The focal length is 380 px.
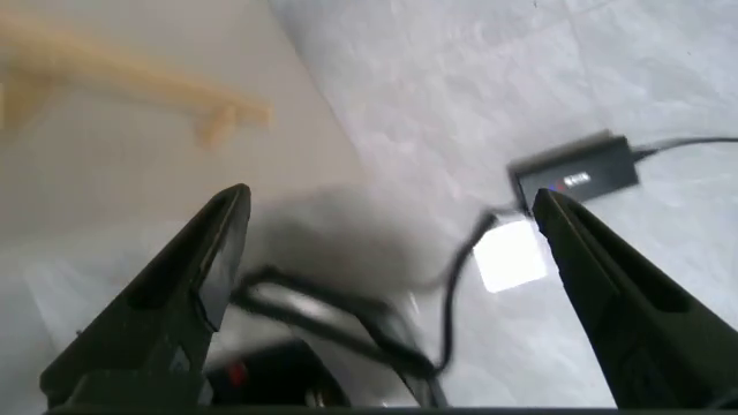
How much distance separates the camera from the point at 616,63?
2.085 feet

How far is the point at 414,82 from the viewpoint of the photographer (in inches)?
27.82

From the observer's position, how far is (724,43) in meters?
0.604

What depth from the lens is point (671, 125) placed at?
63.9 centimetres

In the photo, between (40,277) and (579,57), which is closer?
(579,57)

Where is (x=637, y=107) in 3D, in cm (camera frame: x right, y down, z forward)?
(46.4, -16.9, 64.1)

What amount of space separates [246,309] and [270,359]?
0.087 metres

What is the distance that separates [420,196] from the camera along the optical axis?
73.6cm

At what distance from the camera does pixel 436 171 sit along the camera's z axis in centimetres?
72.2

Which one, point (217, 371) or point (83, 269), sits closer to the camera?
point (217, 371)

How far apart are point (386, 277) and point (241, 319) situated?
1.023 ft

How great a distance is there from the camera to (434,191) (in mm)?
731

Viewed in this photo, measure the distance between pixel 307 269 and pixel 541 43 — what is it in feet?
2.030

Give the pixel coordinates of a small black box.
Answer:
(575, 173)

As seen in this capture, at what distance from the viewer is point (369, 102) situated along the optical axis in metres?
0.725

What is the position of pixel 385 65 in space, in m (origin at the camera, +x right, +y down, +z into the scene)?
(0.035, -0.266, 0.709)

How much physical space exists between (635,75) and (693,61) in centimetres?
8.7
